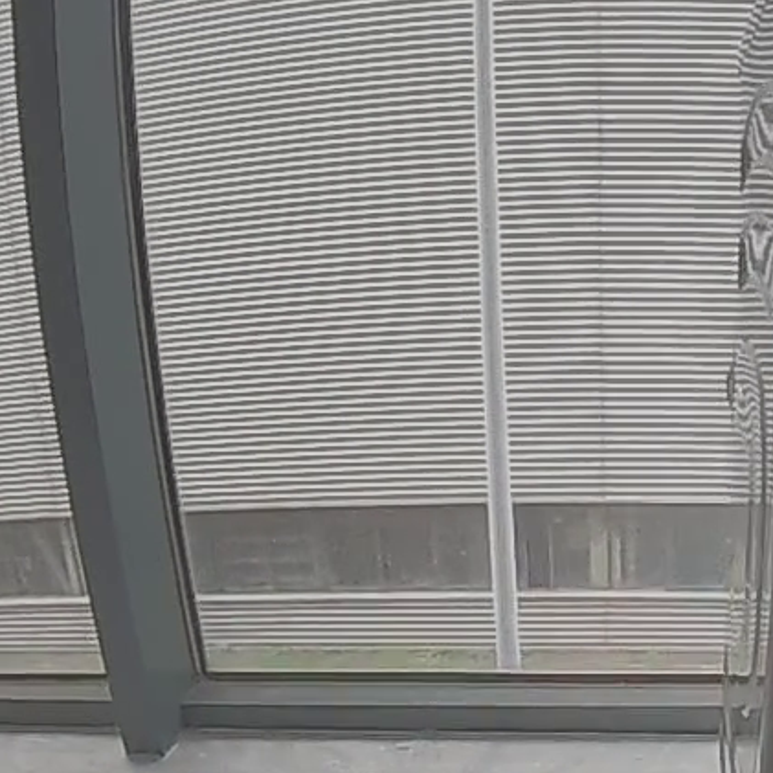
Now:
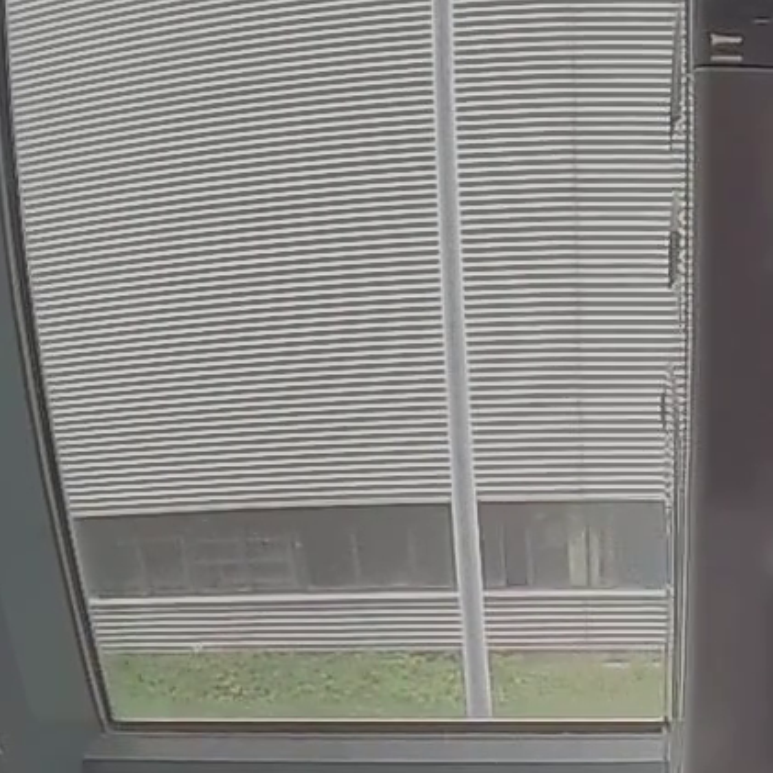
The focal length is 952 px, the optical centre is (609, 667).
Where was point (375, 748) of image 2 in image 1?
[452, 695]
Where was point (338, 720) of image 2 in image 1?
[417, 671]
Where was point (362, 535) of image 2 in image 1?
[446, 503]
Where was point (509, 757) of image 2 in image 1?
[573, 703]
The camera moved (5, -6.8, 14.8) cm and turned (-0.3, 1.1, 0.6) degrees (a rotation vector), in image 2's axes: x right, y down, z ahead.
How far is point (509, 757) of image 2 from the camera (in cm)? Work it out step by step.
Same point in image 1: (573, 703)
Lens distortion: small
Without the rotation = (573, 703) rotated by (0.3, -1.1, -0.6) degrees = (555, 699)
Shift in y = 699 - 757 = -58 px
Pixels from centre = 699 - 667 = 32 px
Depth = (focal length × move down - pixels from centre × move ahead) / shift = (952 × (-6.8) - 32 × 14.8) / (-58) = (-6473.6 - 473.6) / (-58) = -6947.2 / (-58) = 119.8 cm
